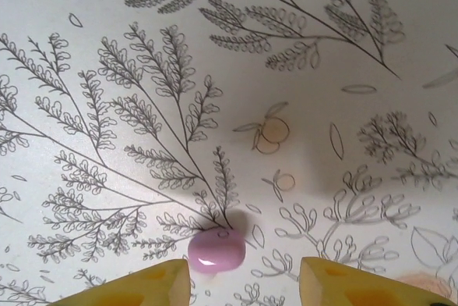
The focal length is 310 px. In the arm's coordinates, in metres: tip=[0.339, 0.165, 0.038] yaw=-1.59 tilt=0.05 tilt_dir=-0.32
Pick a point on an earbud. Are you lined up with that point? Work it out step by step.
Earbud: at (216, 252)
Where the gripper would land: (243, 222)
Gap right in the picture ≈ -0.010 m
Gap up in the picture ≈ -0.005 m
Picture right, in the arm's axes = (cos(yaw), sin(yaw)) = (cos(-1.59), sin(-1.59)) = (-0.019, -1.000)
Picture up, in the arm's axes = (-sin(yaw), cos(yaw)) = (1.000, -0.019)
Move = gap right · picture right + gap up · picture up = -0.010 · (-0.019, -1.000) + (-0.005) · (1.000, -0.019) = (-0.005, 0.010) m
Target = tip + move = (0.339, 0.165) + (-0.005, 0.010) = (0.334, 0.175) m
Length of the move = √((-0.005)² + 0.010²) = 0.011 m
Lined up (within 0.02 m)? 0.011 < 0.02, so yes
